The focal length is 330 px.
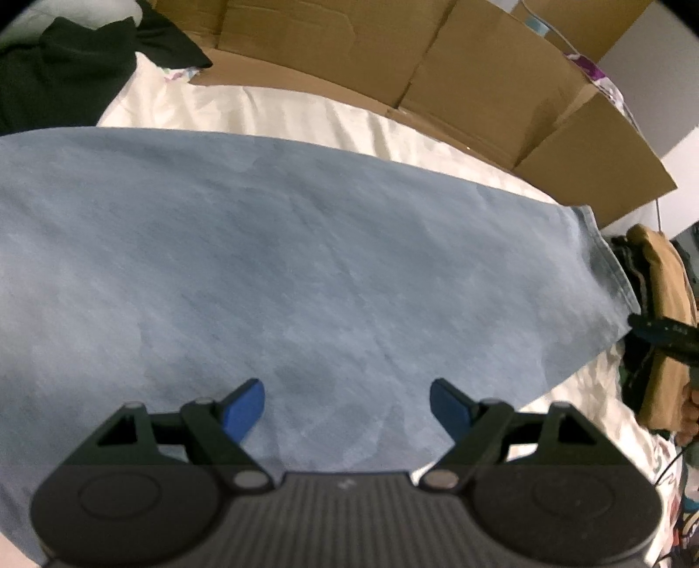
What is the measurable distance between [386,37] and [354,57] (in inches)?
2.19

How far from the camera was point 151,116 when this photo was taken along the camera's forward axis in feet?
0.68

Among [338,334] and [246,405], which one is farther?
[338,334]

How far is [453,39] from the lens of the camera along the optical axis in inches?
12.00

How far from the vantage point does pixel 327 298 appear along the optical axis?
0.20 metres

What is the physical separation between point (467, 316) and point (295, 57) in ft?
1.34

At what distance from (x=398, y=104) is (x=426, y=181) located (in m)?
0.22

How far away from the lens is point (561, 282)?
31.1 cm

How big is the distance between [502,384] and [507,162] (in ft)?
1.30

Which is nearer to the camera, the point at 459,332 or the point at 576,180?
the point at 459,332

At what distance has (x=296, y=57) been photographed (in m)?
0.36

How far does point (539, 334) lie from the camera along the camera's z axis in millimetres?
263

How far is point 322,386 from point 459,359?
0.10m

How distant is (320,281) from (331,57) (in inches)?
14.23

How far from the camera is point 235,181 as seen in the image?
0.655ft

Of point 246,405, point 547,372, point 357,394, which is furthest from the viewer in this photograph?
point 547,372

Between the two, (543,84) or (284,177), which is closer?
(284,177)

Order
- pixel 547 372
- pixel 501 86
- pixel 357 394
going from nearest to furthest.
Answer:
pixel 357 394
pixel 547 372
pixel 501 86

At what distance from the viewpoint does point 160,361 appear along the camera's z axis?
14.8cm

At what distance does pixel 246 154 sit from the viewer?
0.696ft

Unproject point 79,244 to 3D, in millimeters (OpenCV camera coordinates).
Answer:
(-159, -34, 138)

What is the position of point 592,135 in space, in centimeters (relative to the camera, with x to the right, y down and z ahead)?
(38.1, -26.1, 34.9)

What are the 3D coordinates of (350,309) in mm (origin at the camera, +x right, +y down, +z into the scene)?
(0, 5, 203)
